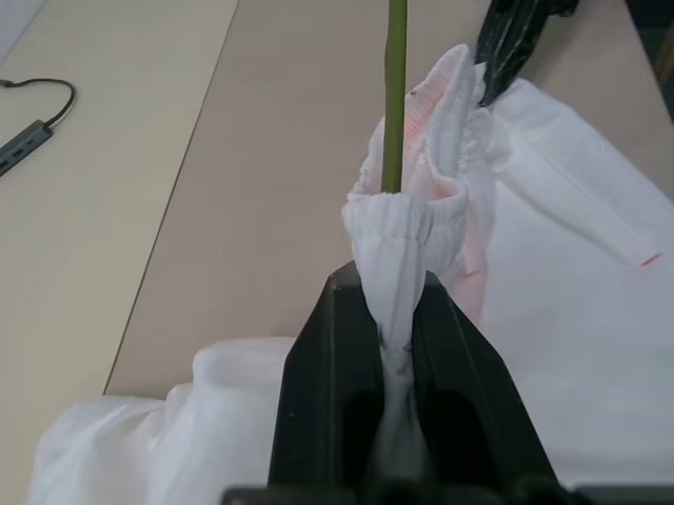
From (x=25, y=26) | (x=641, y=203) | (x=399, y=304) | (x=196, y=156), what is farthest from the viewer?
(x=25, y=26)

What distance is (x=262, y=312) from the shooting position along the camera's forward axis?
0.272 meters

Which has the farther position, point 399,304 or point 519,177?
point 519,177

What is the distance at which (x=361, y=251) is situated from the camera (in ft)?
0.234

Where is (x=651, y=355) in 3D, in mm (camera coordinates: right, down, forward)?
(156, 50, 203)

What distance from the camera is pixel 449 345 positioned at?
64 millimetres

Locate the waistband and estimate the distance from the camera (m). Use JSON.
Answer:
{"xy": [405, 225], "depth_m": 0.069}

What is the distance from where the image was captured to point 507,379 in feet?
0.203

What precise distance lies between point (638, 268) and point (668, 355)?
1.85 inches

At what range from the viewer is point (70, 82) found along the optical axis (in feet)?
1.688

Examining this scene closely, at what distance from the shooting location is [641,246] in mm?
226

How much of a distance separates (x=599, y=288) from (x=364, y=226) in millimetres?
208

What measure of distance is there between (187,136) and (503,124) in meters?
0.280

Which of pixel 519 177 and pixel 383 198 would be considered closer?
pixel 383 198

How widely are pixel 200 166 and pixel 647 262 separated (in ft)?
1.090

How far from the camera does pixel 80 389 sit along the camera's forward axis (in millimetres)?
286

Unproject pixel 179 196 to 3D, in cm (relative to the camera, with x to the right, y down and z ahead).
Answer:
(-13.4, -5.0, 35.2)

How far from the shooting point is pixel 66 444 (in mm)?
208
